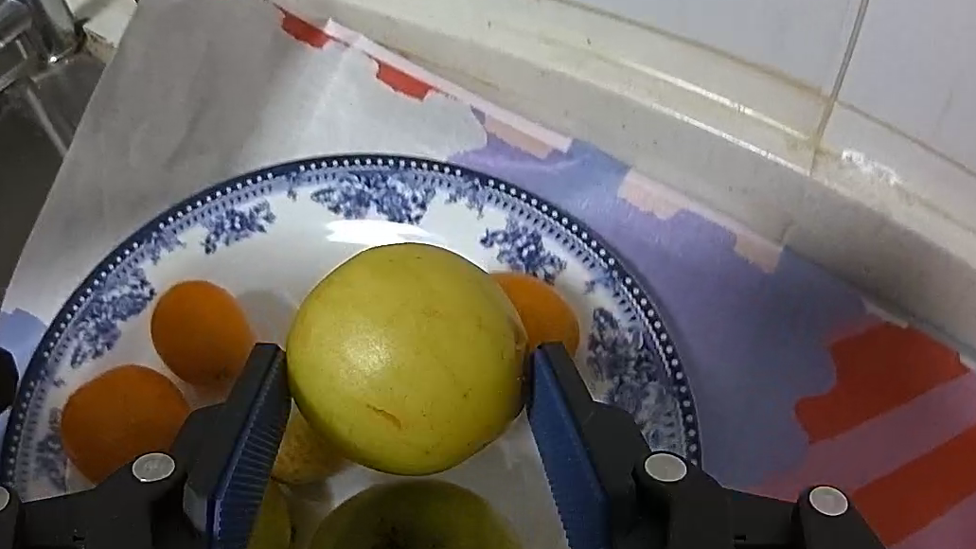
The blue-and-white plate at [635, 351] would end up on which side, right or left, if the picture were turned through 360°?
Right

If the robot was trying to centre the blue-and-white plate at [635, 351], did its aim overshoot to the left?
Yes

